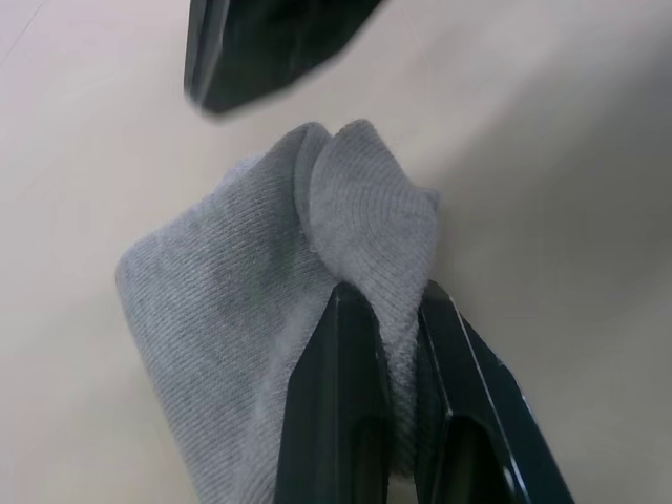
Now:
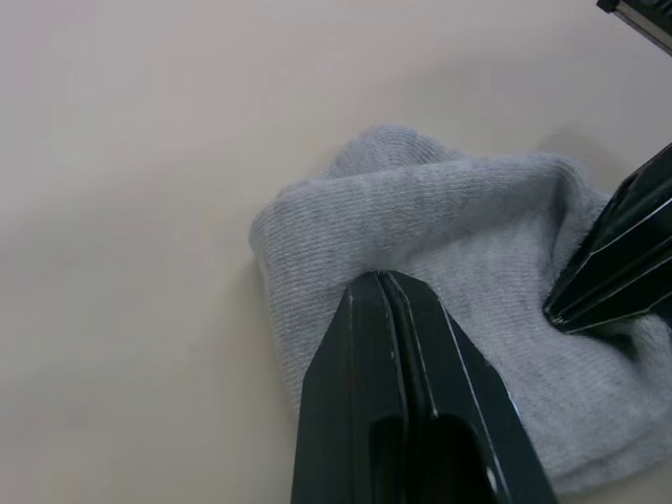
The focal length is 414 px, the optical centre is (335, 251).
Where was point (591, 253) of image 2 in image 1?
moved
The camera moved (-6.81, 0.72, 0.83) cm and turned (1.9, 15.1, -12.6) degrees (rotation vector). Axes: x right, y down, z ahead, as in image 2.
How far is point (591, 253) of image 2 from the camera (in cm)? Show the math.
Same point in image 1: it moved, so can't triangulate
Depth by eye ≈ 9.7 cm
